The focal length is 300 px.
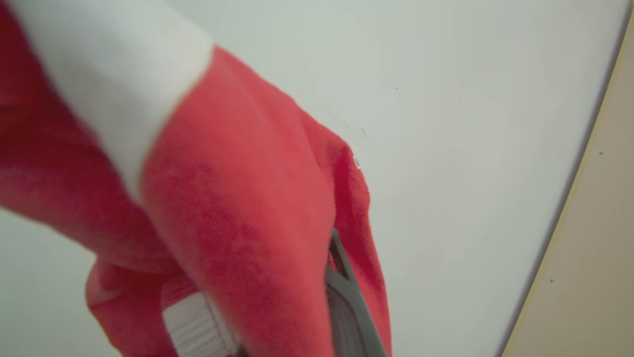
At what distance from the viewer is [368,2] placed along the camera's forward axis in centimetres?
41.1

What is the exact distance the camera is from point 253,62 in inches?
14.59

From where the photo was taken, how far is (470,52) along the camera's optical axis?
1.688ft

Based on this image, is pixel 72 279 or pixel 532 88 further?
pixel 532 88

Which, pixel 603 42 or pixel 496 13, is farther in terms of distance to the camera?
pixel 603 42

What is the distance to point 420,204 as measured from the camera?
56.2 centimetres

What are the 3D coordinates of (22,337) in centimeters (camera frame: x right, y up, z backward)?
(-34.3, -18.3, -30.2)

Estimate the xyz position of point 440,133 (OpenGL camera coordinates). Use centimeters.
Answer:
(22.1, 8.1, -54.3)

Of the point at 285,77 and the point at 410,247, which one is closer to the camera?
the point at 285,77

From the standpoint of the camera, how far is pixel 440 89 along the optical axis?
51.4 centimetres

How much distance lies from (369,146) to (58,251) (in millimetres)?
437

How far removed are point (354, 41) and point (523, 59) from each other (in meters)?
0.383

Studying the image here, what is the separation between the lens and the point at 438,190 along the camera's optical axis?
568mm

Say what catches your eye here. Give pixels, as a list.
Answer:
- held garment [245, 215]

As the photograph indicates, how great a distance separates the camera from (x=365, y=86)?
1.376ft

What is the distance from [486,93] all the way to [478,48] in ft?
0.287

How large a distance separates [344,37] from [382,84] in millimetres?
79

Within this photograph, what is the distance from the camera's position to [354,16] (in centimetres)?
40.7
